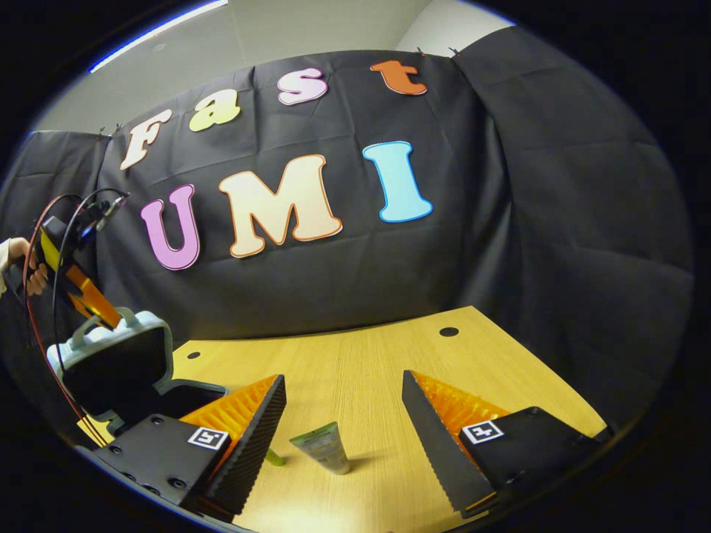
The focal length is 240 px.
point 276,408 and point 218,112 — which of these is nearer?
point 276,408

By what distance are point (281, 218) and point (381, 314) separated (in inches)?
18.52

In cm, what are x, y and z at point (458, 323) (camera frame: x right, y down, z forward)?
(31.4, 19.5, 65.2)

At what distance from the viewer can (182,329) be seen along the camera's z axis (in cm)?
73.4

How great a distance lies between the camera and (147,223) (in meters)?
0.63

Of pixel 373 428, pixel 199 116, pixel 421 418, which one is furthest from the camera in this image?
pixel 199 116

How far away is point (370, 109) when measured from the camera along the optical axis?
25.60 inches

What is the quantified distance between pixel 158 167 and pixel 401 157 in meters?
0.94

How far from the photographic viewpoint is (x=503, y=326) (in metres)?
0.77

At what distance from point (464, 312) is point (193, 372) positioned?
3.019 feet

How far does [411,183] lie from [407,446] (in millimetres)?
760

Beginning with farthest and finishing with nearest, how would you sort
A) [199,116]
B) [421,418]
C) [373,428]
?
[199,116]
[373,428]
[421,418]

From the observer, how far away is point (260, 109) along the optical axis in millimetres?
627

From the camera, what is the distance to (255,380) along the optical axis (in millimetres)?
522

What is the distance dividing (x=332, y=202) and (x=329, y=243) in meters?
0.14

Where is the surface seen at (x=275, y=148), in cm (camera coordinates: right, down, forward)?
(-25.5, -44.6, 65.7)

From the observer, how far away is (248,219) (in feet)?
2.23

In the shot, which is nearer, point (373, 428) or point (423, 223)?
point (373, 428)

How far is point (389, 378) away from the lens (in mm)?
479

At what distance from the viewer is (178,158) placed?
62.3 centimetres

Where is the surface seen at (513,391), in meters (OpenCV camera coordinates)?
(0.312, 0.267, 0.317)

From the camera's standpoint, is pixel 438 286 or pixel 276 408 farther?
pixel 438 286

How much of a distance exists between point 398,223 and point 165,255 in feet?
2.73
